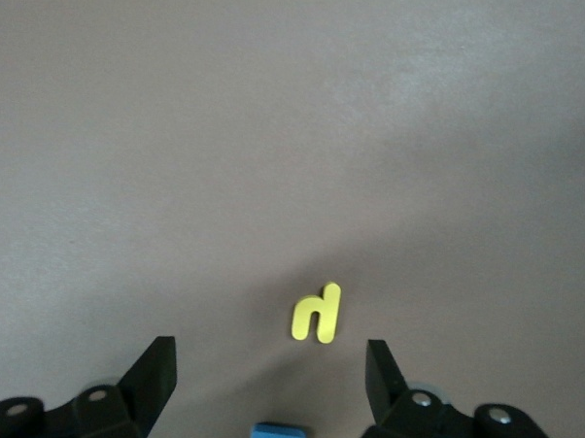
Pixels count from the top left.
Going straight from the point at (370, 151) to the yellow letter located at (328, 314) covers 9 centimetres.
From the viewpoint of this photo, the yellow letter located at (328, 314) is 21 centimetres away.
The range from the camera to the point at (290, 227) is 21 centimetres.
